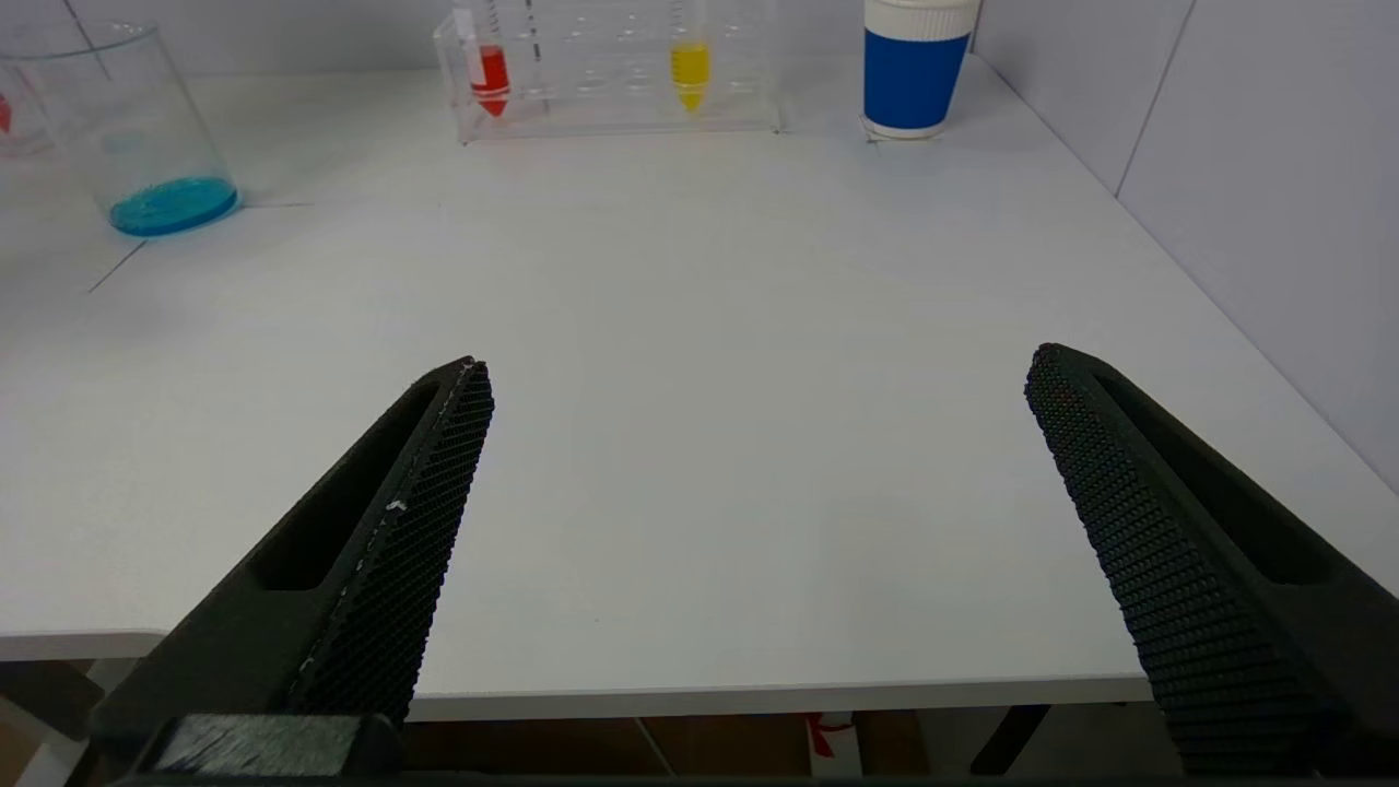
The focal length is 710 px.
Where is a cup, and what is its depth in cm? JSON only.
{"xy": [910, 110], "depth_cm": 48.2}
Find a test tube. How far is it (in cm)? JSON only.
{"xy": [696, 34], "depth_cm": 50.2}
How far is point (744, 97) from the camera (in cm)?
51.8
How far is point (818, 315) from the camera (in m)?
0.350
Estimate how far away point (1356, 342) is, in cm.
27.5
